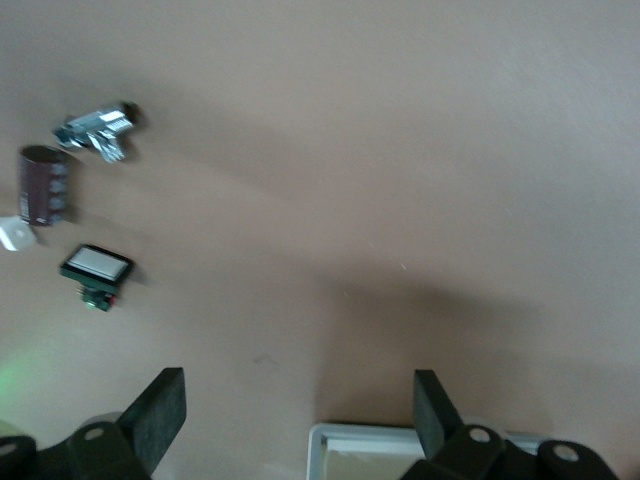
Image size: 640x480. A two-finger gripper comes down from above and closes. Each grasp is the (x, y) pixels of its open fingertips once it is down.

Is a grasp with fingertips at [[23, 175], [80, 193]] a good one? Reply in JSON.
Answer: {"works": true}

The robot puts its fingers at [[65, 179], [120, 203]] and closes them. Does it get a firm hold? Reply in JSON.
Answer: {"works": false, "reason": "finger_hits_object"}

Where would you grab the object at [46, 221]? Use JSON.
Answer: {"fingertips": [[11, 170], [91, 204]]}

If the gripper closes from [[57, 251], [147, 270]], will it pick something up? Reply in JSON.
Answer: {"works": true}

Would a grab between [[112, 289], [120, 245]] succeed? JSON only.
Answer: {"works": true}

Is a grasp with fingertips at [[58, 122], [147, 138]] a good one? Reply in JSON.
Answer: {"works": true}

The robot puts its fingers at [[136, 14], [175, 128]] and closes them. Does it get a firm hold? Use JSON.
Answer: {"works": false, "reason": "misses"}

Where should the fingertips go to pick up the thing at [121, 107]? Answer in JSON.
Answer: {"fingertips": [[86, 97], [128, 170]]}

